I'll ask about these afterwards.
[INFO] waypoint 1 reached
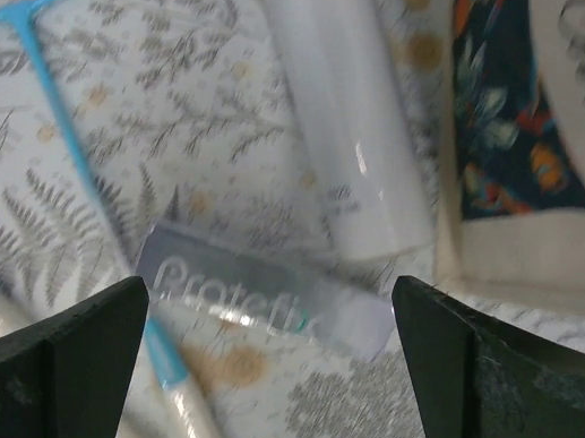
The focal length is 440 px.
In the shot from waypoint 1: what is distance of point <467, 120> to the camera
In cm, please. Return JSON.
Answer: {"answer_cm": 27.1}
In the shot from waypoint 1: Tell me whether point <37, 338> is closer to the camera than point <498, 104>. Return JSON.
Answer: {"answer": true}
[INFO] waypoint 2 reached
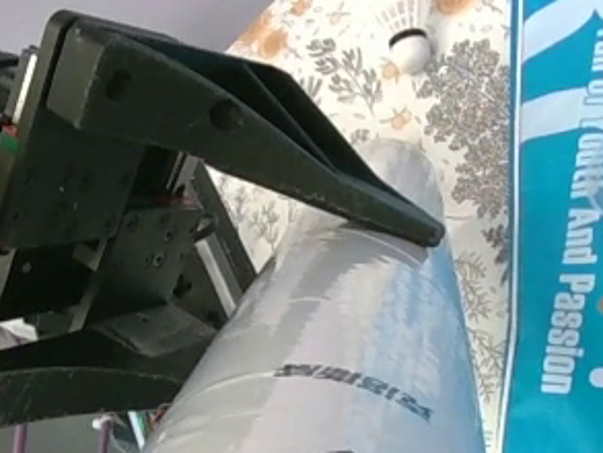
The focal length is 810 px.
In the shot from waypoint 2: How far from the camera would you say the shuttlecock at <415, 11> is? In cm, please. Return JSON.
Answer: {"answer_cm": 59.6}
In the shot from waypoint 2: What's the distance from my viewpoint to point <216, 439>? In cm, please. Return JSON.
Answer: {"answer_cm": 11.0}
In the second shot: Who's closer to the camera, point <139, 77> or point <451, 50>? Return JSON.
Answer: {"answer": "point <139, 77>"}
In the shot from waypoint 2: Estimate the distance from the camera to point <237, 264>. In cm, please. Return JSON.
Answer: {"answer_cm": 62.7}
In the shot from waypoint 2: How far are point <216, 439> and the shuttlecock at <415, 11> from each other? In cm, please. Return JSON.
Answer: {"answer_cm": 52.5}
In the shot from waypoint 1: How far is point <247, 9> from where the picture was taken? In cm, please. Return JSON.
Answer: {"answer_cm": 30.6}
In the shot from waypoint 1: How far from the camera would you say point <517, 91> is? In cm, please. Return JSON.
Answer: {"answer_cm": 21.1}
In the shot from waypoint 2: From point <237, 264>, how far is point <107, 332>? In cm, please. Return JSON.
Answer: {"answer_cm": 37.6}
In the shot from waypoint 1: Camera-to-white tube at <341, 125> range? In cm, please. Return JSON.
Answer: {"answer_cm": 26.3}
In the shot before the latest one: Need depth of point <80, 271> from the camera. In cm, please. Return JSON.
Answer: {"answer_cm": 28.8}
